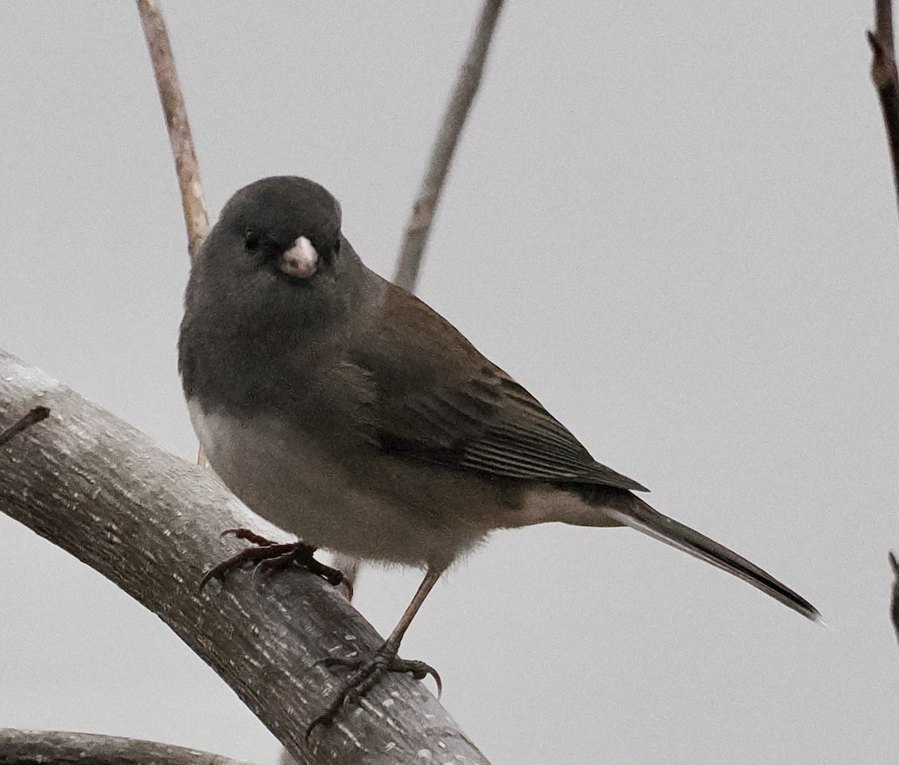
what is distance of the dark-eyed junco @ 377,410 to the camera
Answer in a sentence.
From where the picture was taken, the dark-eyed junco @ 377,410 is about 13.3 inches away.

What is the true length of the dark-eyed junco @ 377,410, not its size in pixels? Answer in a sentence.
Measured along its longest side, the dark-eyed junco @ 377,410 is about 5.3 inches.

